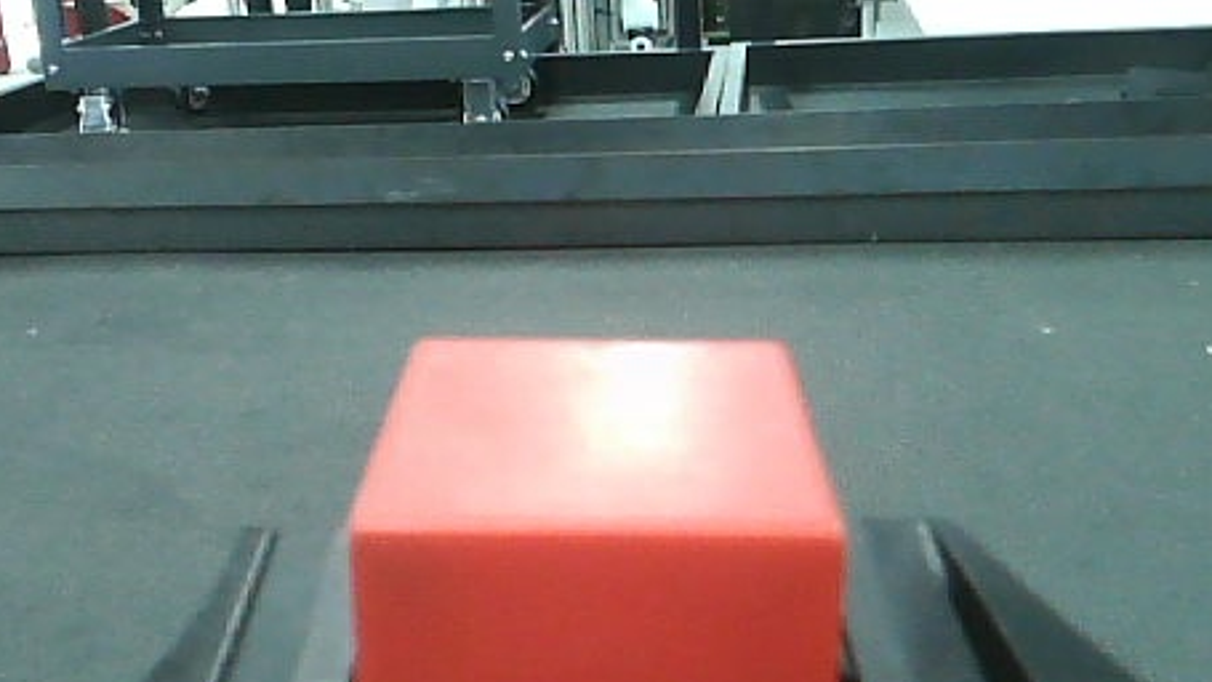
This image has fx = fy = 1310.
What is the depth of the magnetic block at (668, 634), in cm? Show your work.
Physical span ≈ 3.2 cm
Edges: (358, 634), (840, 634)
Apparent span = 840 - 358 = 482 px
Depth = focal length · physical span / apparent span = 1310 · 3.2 / 482 = 8.7 cm
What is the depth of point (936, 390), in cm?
77.5
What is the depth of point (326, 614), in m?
0.094
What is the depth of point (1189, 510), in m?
0.633
